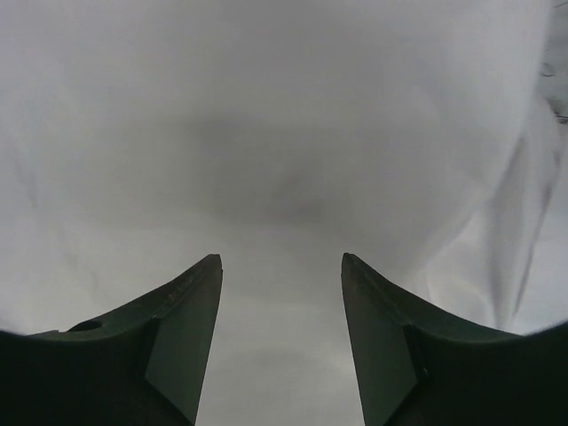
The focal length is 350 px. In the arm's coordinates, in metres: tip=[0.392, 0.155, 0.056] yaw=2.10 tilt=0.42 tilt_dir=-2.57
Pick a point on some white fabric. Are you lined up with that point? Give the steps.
White fabric: pixel (279, 137)
Going straight down, the gripper lands at: (283, 216)
Offset right in the picture: about -0.002 m
Offset up in the picture: about 0.043 m
Picture right, in the arm's axes = (cos(yaw), sin(yaw)) = (cos(2.10), sin(2.10)) = (-0.505, 0.863)
Picture up, in the arm's axes = (-sin(yaw), cos(yaw)) = (-0.863, -0.505)
Move = offset right * picture right + offset up * picture up = -0.002 * (-0.505, 0.863) + 0.043 * (-0.863, -0.505) = (-0.036, -0.023) m
Target = tip + move = (0.392, 0.155) + (-0.036, -0.023) = (0.356, 0.132) m
Length of the move = sqrt((-0.036)^2 + (-0.023)^2) = 0.043 m
Lined up (within 0.02 m)? 0.043 >= 0.02, so no
